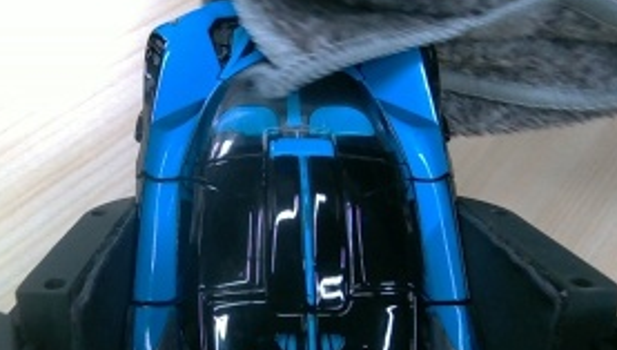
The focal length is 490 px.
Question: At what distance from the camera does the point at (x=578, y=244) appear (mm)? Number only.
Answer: 210

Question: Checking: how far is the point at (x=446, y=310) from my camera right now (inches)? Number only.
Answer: 3.3

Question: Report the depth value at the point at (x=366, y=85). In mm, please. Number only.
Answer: 98

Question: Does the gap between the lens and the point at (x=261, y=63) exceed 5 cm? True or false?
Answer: true

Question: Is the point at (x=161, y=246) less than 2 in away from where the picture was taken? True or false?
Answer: false

